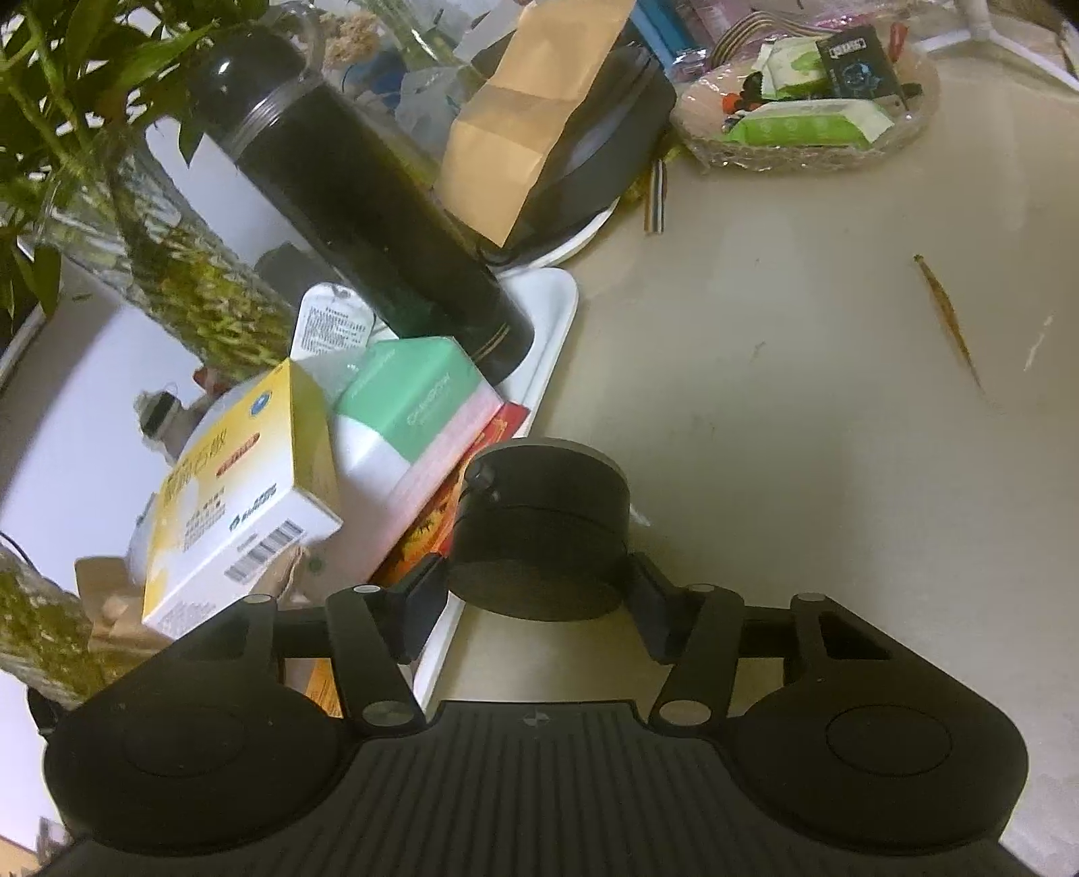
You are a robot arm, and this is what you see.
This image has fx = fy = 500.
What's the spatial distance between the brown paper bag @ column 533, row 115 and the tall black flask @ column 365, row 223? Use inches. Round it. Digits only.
5
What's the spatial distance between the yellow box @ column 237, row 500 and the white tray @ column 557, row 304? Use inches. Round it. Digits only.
8
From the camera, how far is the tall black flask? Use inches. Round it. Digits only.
9
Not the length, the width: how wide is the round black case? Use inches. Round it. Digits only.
2
